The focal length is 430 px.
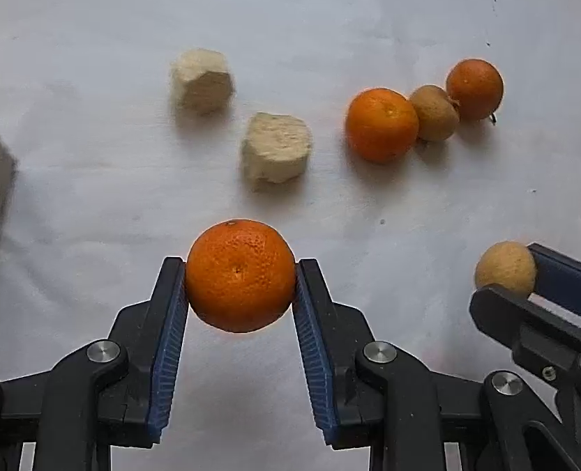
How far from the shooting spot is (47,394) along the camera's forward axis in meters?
0.064

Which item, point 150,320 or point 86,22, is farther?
point 86,22

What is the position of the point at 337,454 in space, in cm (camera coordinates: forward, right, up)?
(15.5, 2.1, -8.8)

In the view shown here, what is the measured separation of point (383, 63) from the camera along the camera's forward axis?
21.7 centimetres

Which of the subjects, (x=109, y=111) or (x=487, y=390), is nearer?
(x=487, y=390)

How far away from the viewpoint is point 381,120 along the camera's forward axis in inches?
6.88

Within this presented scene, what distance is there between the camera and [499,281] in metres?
0.134

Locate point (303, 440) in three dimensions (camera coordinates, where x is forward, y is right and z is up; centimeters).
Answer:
(15.5, 0.7, -8.0)

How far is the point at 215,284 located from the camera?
0.354 ft

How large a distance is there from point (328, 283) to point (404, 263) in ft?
0.119

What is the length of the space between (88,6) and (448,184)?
0.711ft

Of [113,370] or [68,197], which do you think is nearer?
[113,370]

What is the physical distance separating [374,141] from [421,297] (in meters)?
0.070

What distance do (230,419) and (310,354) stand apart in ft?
0.247

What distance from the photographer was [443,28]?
23.6 cm

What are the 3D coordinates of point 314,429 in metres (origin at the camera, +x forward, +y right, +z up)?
(0.157, 0.011, -0.076)

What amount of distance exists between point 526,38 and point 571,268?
0.204 meters

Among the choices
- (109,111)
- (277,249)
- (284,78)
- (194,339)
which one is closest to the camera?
(277,249)

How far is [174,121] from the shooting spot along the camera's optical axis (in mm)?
185

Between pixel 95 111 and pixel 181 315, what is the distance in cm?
12.5

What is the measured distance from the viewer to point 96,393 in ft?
0.228

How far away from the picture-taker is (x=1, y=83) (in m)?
0.174

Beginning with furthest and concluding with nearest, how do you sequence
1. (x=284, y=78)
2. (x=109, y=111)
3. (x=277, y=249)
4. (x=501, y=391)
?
(x=284, y=78)
(x=109, y=111)
(x=277, y=249)
(x=501, y=391)
